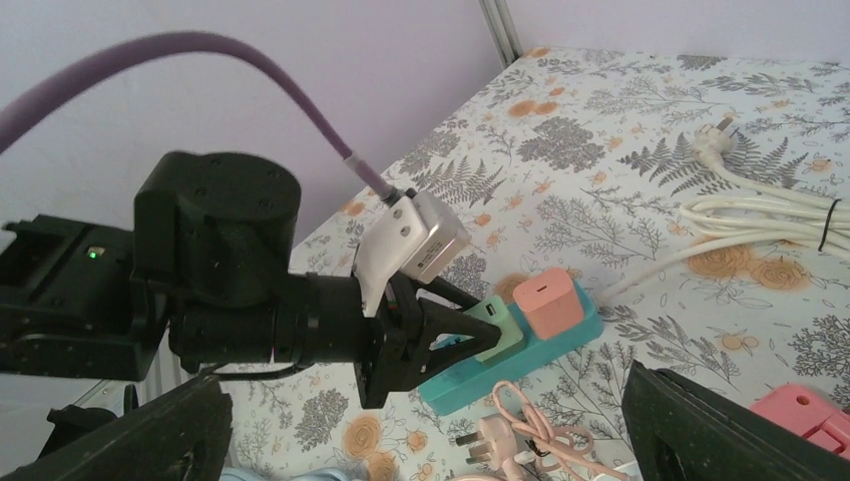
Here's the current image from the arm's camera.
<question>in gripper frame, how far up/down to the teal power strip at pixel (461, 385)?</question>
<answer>17.6 centimetres down</answer>
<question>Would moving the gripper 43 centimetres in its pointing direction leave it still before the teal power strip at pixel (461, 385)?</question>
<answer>no</answer>
